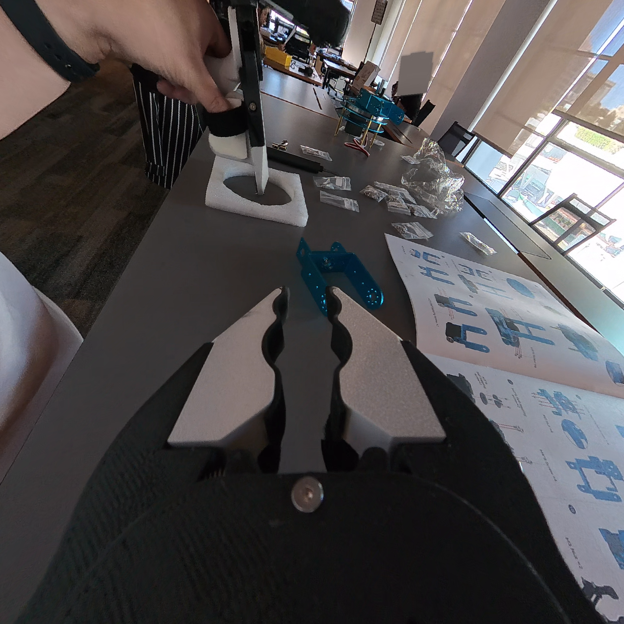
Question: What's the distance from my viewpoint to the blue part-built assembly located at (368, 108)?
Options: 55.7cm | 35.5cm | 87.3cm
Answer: 55.7cm

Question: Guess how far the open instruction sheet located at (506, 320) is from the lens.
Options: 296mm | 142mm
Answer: 296mm

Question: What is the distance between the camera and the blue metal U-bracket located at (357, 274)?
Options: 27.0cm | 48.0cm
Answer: 27.0cm

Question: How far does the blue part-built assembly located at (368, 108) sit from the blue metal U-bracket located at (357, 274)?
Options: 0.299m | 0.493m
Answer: 0.493m

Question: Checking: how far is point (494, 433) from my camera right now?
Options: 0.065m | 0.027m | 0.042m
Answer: 0.065m

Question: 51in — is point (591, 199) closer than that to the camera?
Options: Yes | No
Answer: No

